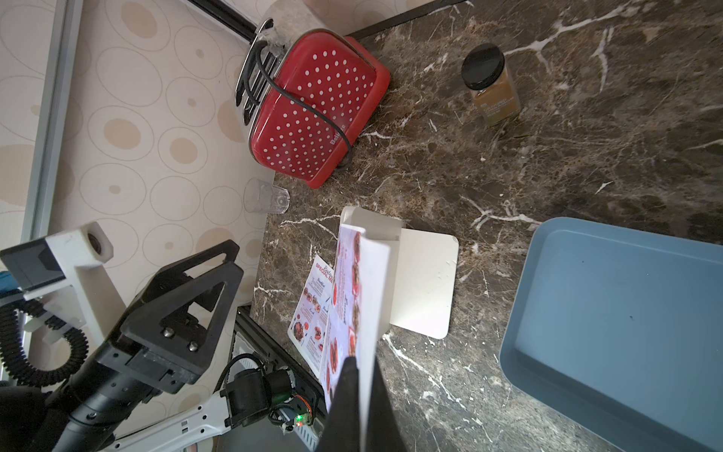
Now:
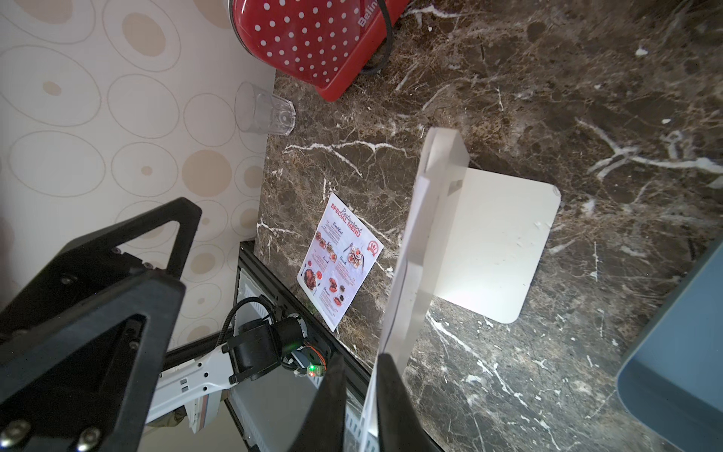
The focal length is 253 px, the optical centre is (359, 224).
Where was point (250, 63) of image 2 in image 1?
[257, 163]
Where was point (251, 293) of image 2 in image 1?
[245, 352]
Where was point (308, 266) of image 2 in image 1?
[297, 319]
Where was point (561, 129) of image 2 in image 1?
[453, 201]
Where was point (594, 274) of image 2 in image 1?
[486, 292]
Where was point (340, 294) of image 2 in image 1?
[323, 340]
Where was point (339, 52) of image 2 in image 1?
[319, 159]
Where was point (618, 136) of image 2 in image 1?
[481, 204]
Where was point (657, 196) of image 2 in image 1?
[506, 237]
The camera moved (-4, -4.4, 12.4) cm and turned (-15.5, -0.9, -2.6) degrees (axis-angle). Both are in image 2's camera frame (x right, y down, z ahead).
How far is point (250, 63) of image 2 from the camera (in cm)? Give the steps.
Same point in image 1: (257, 163)
Lens distortion: small, but non-square pixels can throw off triangulation
Estimated depth ≈ 57.3 cm
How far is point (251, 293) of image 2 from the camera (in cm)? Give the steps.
Same point in image 1: (245, 352)
Lens distortion: small, but non-square pixels can throw off triangulation
Estimated depth ≈ 68.8 cm
